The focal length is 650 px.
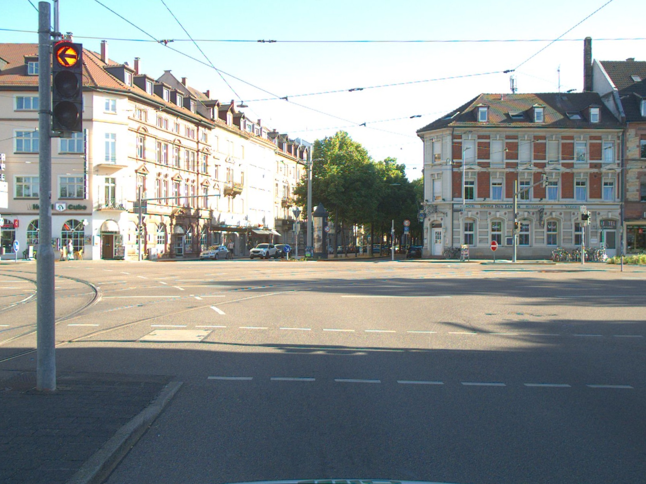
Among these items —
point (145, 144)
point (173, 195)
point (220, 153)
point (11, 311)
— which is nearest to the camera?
point (11, 311)

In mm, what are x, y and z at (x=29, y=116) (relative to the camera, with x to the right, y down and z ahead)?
(-25711, -10479, 56742)

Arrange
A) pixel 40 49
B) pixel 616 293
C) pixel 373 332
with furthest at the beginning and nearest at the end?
pixel 616 293 → pixel 373 332 → pixel 40 49

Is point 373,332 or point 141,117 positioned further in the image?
point 141,117

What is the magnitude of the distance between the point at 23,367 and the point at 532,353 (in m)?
6.39

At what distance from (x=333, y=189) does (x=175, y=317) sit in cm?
5466

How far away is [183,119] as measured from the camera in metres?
69.5

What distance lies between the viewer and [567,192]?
191 feet

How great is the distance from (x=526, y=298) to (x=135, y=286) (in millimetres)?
11162

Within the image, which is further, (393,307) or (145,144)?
(145,144)

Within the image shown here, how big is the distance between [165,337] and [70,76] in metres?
4.37

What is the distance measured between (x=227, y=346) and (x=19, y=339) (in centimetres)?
304

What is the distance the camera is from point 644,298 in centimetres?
1701

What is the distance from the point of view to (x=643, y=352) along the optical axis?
9199 mm

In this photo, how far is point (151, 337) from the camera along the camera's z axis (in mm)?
9349

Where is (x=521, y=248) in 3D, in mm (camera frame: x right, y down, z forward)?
(17612, 530, 58030)

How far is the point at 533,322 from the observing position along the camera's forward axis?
12182mm

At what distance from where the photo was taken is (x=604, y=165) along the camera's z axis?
58122 millimetres

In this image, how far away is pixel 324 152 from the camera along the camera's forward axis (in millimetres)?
69616

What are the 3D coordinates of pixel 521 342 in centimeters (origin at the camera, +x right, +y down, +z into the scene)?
(300, 145, 992)

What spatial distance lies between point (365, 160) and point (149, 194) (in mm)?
22854

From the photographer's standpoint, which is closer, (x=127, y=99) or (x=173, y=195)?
(x=127, y=99)

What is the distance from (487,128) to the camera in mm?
57433
